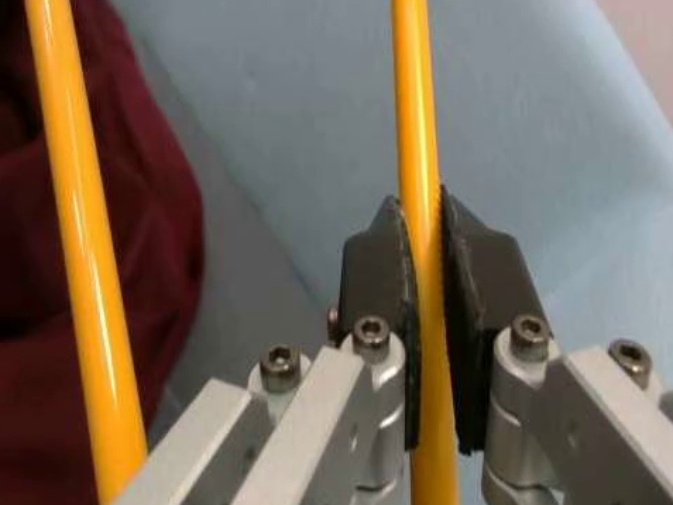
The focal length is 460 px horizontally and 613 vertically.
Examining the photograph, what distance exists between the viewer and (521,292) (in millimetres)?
95

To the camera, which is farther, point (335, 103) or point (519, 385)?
point (335, 103)

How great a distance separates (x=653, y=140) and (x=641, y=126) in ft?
0.050

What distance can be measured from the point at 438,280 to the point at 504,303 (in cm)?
2.9

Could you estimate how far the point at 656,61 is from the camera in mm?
489

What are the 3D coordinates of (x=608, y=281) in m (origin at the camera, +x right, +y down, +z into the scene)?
(0.234, 0.019, 0.371)

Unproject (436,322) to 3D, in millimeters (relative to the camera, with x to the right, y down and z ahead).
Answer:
(26, 14, 118)

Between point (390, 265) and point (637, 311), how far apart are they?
315 millimetres

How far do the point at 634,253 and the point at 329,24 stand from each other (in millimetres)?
336

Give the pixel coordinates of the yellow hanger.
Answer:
[411,103]

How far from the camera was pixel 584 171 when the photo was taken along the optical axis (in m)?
0.412

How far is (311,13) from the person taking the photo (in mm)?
480

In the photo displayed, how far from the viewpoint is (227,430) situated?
2.88 inches

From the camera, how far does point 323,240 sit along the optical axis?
0.522 m

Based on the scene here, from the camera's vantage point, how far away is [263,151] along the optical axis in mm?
527

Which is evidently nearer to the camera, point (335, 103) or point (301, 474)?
point (301, 474)

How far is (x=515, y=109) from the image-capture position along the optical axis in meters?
0.426

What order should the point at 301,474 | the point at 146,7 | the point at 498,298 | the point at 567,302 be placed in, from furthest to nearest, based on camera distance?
the point at 146,7 → the point at 567,302 → the point at 498,298 → the point at 301,474
